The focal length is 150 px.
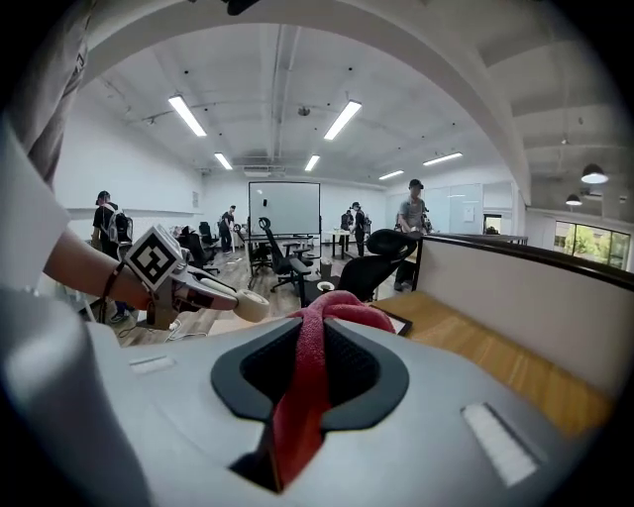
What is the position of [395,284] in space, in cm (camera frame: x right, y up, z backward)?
(134.7, -62.3, -230.5)

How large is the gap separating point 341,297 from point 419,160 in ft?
22.409

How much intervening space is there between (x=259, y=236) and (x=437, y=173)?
6025mm

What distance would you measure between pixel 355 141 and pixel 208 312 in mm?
5511

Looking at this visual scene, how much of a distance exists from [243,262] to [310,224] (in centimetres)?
231.5

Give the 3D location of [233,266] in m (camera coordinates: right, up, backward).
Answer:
(-2.050, -0.474, -3.417)

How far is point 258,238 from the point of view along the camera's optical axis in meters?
2.548

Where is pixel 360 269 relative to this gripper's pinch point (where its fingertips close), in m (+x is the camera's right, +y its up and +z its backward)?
(0.221, -0.054, -0.595)

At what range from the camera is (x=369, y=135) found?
3648 mm

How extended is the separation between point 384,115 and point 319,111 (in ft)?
5.191

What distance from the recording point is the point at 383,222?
20.592 ft

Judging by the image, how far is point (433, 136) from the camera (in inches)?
121.48

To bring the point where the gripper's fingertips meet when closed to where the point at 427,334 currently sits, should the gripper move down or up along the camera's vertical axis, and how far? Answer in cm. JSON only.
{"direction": "down", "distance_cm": 19.2}

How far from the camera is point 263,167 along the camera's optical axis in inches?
194.16

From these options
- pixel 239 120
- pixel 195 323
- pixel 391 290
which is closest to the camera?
pixel 195 323

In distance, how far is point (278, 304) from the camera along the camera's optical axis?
1.909m

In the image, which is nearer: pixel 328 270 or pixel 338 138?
pixel 328 270

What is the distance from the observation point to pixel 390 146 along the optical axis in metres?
4.101

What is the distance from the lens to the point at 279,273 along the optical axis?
2.129 meters

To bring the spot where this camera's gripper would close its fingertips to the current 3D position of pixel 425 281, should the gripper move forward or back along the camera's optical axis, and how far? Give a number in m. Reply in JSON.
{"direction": "forward", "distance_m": 0.459}

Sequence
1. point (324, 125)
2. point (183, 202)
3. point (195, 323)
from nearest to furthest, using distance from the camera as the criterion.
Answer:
point (195, 323)
point (324, 125)
point (183, 202)

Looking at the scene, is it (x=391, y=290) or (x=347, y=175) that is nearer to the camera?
(x=391, y=290)

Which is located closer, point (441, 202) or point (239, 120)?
point (239, 120)

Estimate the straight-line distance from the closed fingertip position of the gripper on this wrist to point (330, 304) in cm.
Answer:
2.3

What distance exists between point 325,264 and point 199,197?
18.282ft

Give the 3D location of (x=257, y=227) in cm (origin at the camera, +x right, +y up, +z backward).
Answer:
(-99.5, 34.8, -241.7)

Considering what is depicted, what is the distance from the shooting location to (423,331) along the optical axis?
34.4cm
